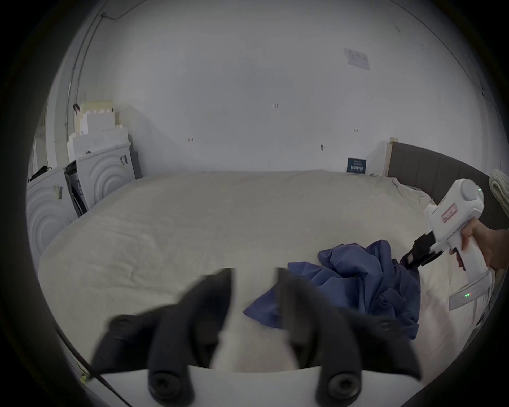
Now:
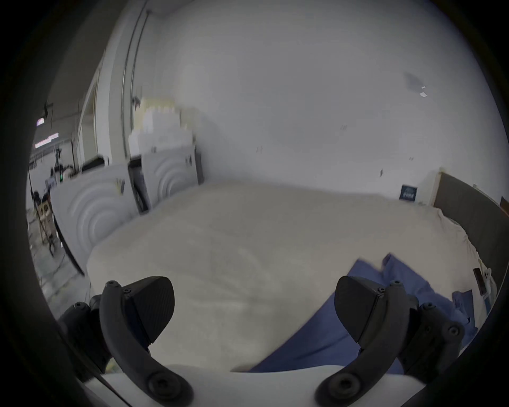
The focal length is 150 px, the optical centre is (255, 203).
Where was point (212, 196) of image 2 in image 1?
[143, 192]
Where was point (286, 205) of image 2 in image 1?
[214, 189]
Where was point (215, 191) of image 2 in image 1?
[148, 187]
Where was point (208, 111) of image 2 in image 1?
[143, 107]
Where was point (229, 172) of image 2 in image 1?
[165, 166]
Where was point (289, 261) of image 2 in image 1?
[195, 243]
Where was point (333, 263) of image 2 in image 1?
[251, 241]
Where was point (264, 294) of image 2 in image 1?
[157, 283]
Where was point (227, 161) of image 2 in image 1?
[161, 155]
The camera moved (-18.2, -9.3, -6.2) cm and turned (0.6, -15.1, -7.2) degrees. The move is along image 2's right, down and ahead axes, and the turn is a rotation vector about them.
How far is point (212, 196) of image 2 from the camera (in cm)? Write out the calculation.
Match in image 1: (143, 192)
Lens distortion: too large to triangulate
Depth ≈ 104.4 cm
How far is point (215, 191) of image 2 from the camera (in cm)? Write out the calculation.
Match in image 1: (148, 187)
Lens distortion: too large to triangulate
Depth ≈ 114.3 cm
